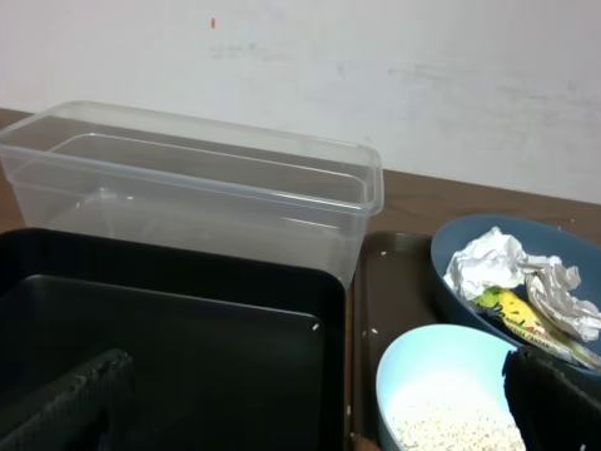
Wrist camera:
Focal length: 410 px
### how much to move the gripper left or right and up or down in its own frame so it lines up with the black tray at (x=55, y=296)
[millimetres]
206 mm to the left, then 117 mm down

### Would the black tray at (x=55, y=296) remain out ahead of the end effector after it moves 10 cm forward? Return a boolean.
true

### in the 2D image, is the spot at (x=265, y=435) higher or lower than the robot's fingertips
lower

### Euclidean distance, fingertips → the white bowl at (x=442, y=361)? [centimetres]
approximately 21.4 cm

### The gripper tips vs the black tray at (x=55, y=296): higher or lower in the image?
lower

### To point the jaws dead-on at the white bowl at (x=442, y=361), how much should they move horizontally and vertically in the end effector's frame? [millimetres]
87 mm to the right, then 136 mm down

